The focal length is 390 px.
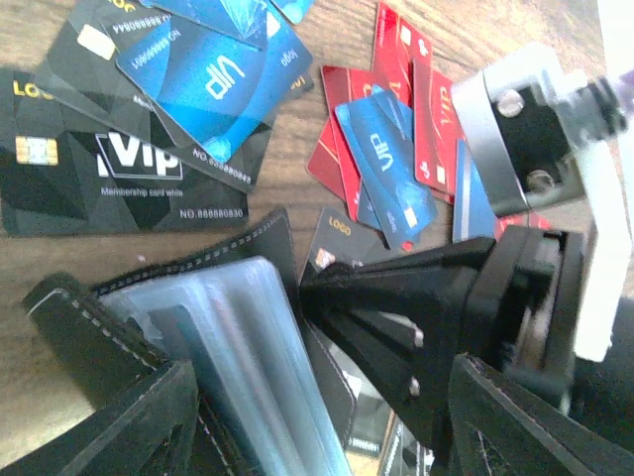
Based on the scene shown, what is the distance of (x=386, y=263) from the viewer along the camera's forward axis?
0.518ft

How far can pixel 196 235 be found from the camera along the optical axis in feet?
0.513

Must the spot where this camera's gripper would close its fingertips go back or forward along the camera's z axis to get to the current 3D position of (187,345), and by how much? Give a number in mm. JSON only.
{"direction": "forward", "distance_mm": 23}

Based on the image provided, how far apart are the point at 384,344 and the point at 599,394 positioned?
77mm

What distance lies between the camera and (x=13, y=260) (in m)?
0.119

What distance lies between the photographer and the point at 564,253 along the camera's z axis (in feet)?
0.437

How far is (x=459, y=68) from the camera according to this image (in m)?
0.296

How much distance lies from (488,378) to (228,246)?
109 mm

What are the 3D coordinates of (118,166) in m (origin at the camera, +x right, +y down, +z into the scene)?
(-0.074, -0.027, 0.140)

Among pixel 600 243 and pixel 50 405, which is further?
pixel 50 405

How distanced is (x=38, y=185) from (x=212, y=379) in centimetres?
8.4

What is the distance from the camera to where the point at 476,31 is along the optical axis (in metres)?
0.319

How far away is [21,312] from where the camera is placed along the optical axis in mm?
119

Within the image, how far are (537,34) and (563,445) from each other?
46.0 centimetres

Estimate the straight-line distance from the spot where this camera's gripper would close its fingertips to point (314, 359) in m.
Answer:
0.084

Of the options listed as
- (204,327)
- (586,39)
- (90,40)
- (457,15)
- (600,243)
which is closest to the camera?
(600,243)

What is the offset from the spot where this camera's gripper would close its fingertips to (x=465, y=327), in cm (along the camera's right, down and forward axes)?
(4.0, -1.0, 1.4)

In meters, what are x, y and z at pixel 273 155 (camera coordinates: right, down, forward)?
(-0.022, -0.041, 0.183)

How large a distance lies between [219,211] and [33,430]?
0.095 meters

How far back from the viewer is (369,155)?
22.0 centimetres

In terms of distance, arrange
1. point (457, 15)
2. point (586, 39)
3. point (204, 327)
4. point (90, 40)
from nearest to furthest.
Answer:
point (204, 327) < point (90, 40) < point (457, 15) < point (586, 39)

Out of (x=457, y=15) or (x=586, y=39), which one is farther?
(x=586, y=39)

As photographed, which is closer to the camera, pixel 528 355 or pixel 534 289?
pixel 528 355

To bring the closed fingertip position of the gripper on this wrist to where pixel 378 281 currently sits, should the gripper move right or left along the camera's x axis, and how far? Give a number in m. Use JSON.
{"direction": "right", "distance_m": 0.020}

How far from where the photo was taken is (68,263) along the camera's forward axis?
0.128 meters

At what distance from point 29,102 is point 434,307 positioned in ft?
0.477

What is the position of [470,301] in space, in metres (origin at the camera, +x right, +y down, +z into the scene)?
(0.042, 0.017, 0.108)
